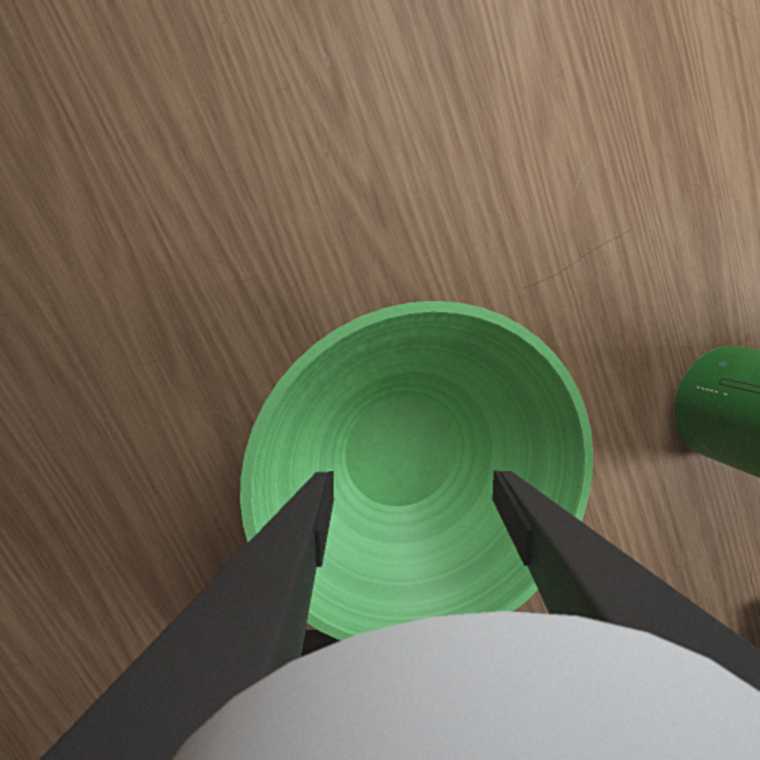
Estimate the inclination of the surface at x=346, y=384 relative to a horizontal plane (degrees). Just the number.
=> 43
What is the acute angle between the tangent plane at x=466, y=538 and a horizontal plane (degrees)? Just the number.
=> 43
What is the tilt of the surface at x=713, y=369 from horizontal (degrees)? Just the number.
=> 90
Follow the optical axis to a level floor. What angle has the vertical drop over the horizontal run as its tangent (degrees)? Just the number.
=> 74
